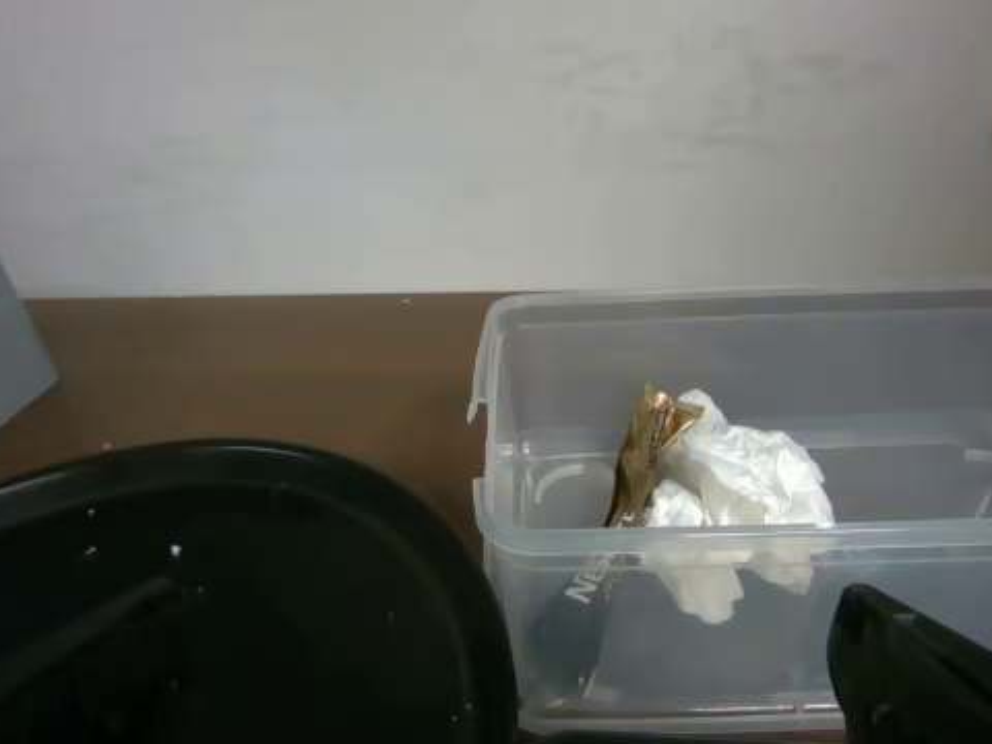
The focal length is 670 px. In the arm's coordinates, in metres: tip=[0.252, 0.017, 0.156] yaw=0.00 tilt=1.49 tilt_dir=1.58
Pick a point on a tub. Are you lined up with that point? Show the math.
Tub: at (534, 414)
Spot straight below the gripper: below the picture
Offset right in the picture ≈ 0.006 m
Offset up in the picture ≈ 0.254 m
Picture right, in the arm's axes = (cos(yaw), sin(yaw)) = (cos(0.00), sin(0.00)) = (1.000, 0.000)
Picture up, in the arm's axes = (-sin(yaw), cos(yaw)) = (0.000, 1.000)
Move = offset right · picture right + offset up · picture up = 0.006 · (1.000, 0.000) + 0.254 · (0.000, 1.000) = (0.006, 0.254) m
Goal = tip + move = (0.252, 0.017) + (0.006, 0.254) = (0.258, 0.271) m
Distance to move = √(0.006² + 0.254²) = 0.254 m
Lined up (within 0.02 m)? 0.254 ≥ 0.02, so no
